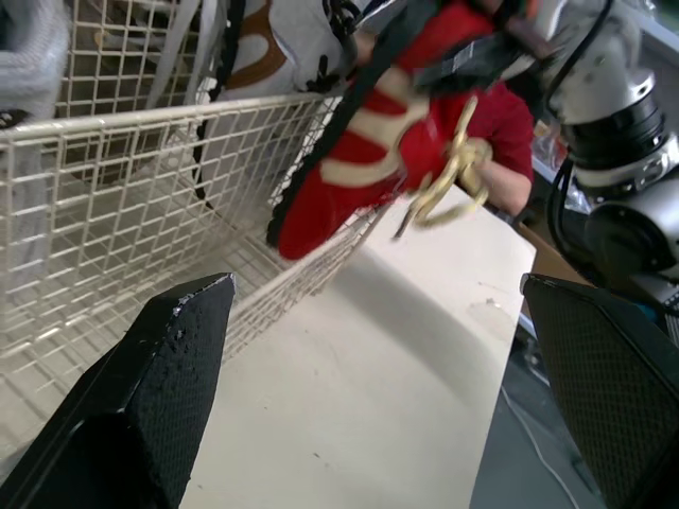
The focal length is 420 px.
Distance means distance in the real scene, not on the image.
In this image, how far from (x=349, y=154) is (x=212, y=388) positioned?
14.6cm

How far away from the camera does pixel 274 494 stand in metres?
0.209

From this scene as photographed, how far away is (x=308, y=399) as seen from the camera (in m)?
0.262

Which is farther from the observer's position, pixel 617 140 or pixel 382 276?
pixel 382 276

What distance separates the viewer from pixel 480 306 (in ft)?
1.483

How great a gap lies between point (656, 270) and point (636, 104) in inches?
4.56

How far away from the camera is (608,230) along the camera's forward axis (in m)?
0.302

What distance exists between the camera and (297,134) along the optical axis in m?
0.235

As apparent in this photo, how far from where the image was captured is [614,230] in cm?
29.8

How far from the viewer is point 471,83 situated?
0.193 meters

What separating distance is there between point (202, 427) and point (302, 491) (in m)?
0.165

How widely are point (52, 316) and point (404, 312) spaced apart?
265 mm

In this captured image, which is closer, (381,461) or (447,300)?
(381,461)

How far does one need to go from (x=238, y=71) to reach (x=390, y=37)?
0.263ft

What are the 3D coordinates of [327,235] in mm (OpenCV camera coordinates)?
(-7, -10, 227)

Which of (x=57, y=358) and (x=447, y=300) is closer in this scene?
(x=57, y=358)

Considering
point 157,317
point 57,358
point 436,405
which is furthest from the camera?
point 436,405

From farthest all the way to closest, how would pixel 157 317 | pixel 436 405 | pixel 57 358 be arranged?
1. pixel 436 405
2. pixel 57 358
3. pixel 157 317

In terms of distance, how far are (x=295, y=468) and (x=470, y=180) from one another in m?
0.186

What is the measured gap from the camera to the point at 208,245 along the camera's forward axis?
301 mm

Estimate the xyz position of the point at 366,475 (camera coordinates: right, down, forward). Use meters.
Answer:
(0.015, 0.129, 0.242)

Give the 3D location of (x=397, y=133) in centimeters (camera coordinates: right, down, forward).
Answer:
(2.7, -5.7, 19.7)

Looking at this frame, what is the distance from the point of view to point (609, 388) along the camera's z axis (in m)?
0.069
